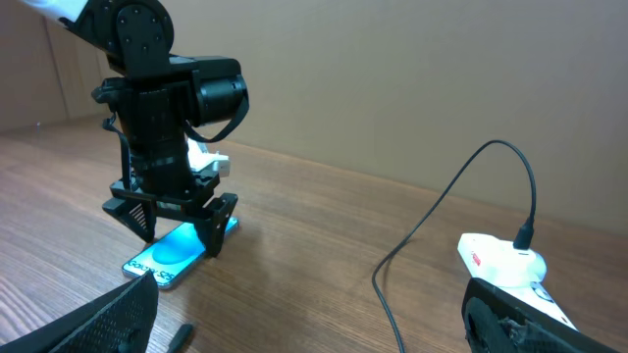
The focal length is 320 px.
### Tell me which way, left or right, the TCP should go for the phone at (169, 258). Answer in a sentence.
Compared with the jaws, the phone at (169, 258) is off to the left.

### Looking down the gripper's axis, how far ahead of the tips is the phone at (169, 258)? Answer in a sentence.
In the gripper's forward direction, the gap from the tips to the phone at (169, 258) measures 22.6 centimeters.

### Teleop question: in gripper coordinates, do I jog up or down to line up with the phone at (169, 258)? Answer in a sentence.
For pointing at the phone at (169, 258), the required vertical shift in the gripper's frame is down.

